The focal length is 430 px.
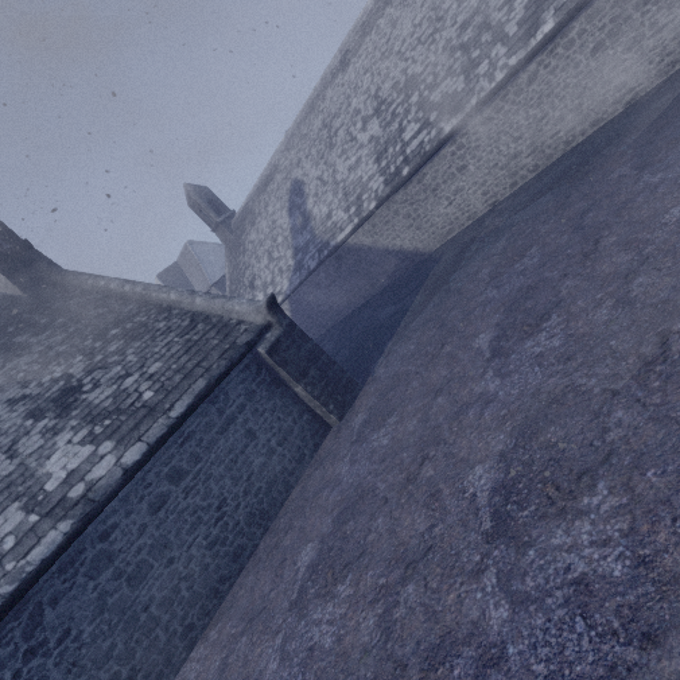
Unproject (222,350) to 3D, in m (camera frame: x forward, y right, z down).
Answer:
(9.84, -2.65, 0.25)

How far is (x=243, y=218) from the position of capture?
29386mm

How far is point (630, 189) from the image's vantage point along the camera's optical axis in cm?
765

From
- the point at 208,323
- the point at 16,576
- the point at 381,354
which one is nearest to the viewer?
the point at 16,576

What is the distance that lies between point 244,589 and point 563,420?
6.16 metres

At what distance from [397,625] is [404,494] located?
5.99ft

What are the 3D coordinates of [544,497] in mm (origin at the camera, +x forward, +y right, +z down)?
(4054, 1966, 1513)

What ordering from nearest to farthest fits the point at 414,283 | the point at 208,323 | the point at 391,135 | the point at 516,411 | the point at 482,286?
the point at 516,411 → the point at 482,286 → the point at 208,323 → the point at 414,283 → the point at 391,135

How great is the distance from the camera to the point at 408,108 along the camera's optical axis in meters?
15.9

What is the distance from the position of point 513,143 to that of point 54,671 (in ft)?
53.7

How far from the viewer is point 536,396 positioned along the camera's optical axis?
17.4 ft

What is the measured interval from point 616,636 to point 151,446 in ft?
24.5

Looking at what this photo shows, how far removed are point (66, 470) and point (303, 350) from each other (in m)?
5.23

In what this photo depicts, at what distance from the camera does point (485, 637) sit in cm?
346

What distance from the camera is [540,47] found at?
11630mm

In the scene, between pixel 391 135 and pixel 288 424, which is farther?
pixel 391 135

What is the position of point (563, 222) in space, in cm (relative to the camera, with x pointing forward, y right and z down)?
(891, 467, -244)

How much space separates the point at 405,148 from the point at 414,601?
1512 centimetres

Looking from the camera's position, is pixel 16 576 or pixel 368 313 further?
pixel 368 313

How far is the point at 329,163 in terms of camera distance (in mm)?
20405

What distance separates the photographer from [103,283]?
41.7ft

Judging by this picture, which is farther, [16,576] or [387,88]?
[387,88]

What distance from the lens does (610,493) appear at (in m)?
3.56
